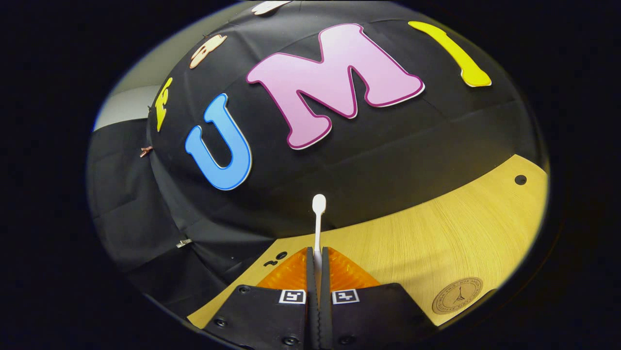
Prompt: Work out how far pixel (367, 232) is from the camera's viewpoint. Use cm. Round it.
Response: 41 cm

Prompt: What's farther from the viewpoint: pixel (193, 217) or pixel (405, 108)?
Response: Pixel (193, 217)

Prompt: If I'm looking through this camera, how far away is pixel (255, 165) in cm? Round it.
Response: 45 cm

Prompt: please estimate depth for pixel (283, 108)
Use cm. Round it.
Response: 35 cm

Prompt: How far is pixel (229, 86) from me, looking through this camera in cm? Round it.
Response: 34 cm

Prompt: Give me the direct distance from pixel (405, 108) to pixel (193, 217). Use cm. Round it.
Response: 98 cm

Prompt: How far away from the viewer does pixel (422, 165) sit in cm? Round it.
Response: 32 cm

